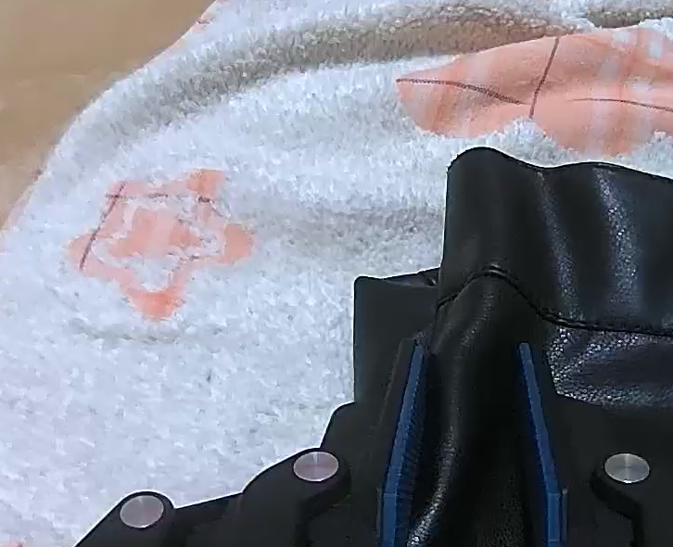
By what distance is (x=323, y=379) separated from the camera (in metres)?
0.153

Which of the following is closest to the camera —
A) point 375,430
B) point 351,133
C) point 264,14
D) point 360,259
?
point 375,430

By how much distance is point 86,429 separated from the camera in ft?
0.484

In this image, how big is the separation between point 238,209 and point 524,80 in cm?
12.5

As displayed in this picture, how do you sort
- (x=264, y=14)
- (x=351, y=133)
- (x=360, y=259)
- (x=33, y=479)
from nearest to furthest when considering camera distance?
1. (x=33, y=479)
2. (x=360, y=259)
3. (x=351, y=133)
4. (x=264, y=14)

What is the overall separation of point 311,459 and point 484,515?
0.036m

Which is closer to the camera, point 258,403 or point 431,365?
point 431,365

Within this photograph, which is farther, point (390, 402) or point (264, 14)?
point (264, 14)

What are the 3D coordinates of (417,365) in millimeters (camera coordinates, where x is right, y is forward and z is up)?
(15, 104, -17)

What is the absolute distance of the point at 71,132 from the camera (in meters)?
0.216

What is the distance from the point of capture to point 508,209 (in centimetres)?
12.7

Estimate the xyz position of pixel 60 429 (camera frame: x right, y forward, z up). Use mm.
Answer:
(-82, 148, -45)

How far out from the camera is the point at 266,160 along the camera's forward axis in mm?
201

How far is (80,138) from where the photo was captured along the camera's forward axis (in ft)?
0.700

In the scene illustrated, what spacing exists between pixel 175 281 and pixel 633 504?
145 mm

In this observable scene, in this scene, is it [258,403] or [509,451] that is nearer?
[509,451]

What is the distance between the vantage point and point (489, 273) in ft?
0.387

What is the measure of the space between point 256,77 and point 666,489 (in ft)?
0.688

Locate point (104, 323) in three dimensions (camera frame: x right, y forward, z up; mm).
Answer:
(-73, 167, -16)

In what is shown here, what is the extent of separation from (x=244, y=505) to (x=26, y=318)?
0.134 m

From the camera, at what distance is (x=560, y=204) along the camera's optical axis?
131mm

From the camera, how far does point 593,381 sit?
4.48 inches

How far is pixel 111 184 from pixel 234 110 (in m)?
0.056
